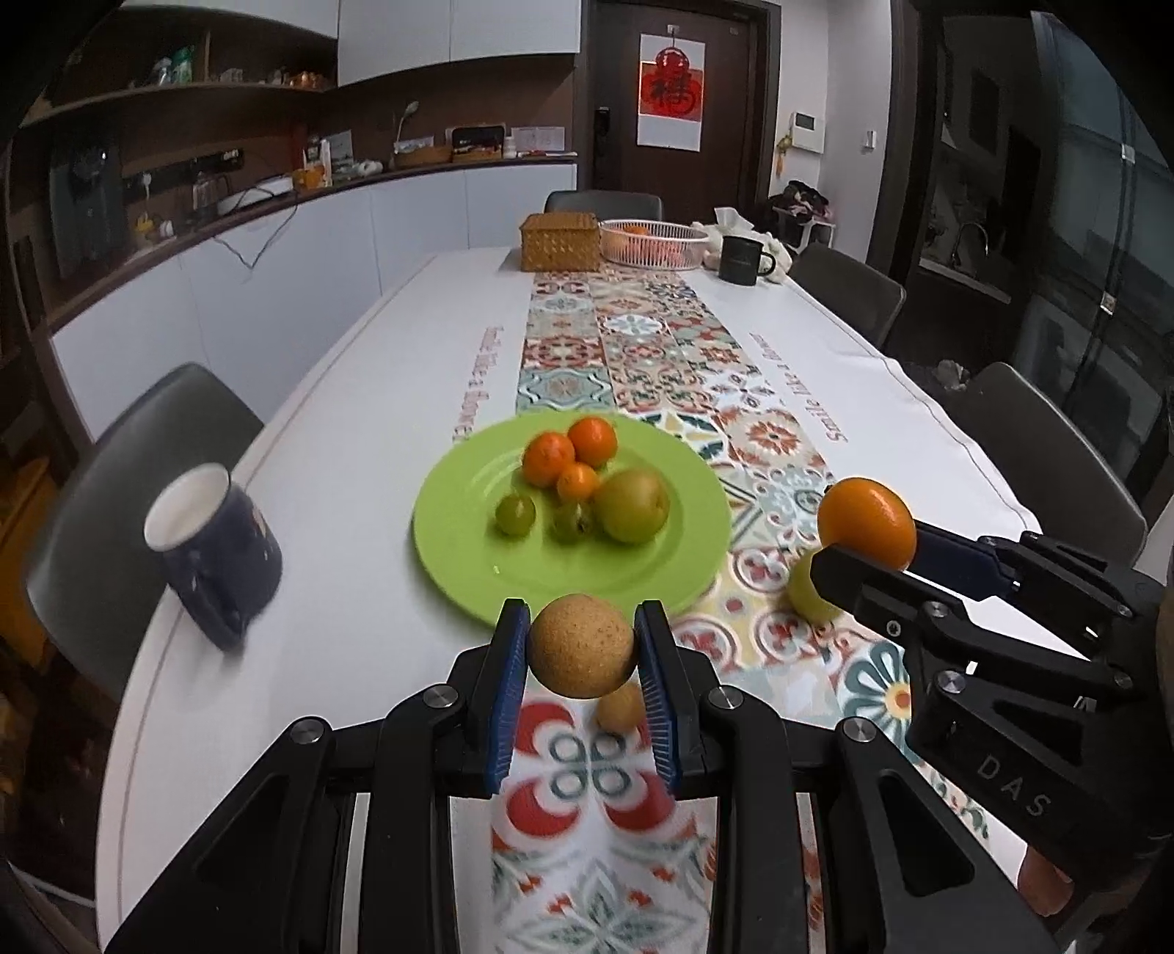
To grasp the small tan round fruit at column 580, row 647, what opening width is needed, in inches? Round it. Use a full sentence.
Edge to edge, the small tan round fruit at column 580, row 647 spans 1 in.
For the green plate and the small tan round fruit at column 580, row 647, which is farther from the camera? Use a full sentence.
Depth comparison of the green plate and the small tan round fruit at column 580, row 647: the farther is the green plate.
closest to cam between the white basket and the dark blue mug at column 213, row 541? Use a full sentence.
The white basket and the dark blue mug at column 213, row 541 differ in depth, and the closer of them is the dark blue mug.
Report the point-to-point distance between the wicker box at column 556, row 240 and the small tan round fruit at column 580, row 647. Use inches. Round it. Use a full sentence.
The straight-line distance between the wicker box at column 556, row 240 and the small tan round fruit at column 580, row 647 is 34 in.
